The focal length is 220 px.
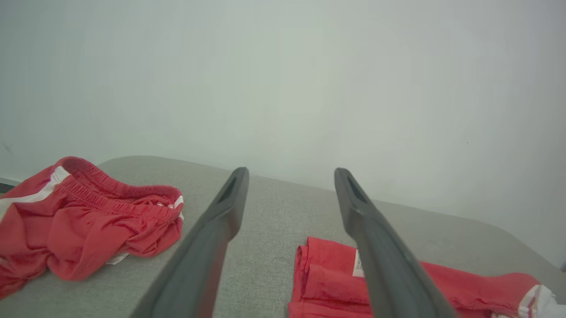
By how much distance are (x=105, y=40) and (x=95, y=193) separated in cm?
51.5

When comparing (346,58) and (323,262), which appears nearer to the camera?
(323,262)

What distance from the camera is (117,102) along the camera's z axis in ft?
1.915

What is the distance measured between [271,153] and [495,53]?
0.708 metres

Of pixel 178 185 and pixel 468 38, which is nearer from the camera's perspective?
pixel 178 185

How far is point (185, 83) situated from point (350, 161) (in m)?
0.534

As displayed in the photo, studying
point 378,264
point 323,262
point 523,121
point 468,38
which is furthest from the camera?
point 523,121

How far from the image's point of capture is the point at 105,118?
0.597 metres

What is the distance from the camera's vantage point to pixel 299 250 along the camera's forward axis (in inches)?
11.36

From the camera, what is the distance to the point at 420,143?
0.663 m

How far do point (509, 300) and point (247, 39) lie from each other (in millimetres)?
687

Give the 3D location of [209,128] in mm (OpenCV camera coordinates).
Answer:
(-217, -113, 621)

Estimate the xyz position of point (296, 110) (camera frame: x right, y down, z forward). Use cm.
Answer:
(3.7, -16.4, 61.2)

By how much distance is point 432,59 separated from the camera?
0.578m

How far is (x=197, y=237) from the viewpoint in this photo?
0.067m

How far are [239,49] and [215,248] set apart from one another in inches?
23.46

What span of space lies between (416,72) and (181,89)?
654 millimetres

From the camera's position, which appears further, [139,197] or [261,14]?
[261,14]

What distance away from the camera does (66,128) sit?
0.601m

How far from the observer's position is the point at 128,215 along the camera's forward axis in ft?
0.785

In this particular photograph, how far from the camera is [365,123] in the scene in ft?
2.078

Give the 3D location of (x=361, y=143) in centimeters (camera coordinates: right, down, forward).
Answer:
(23.8, -7.4, 65.5)

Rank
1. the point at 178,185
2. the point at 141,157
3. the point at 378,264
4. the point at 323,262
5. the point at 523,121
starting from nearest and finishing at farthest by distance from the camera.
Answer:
the point at 378,264 < the point at 323,262 < the point at 178,185 < the point at 141,157 < the point at 523,121
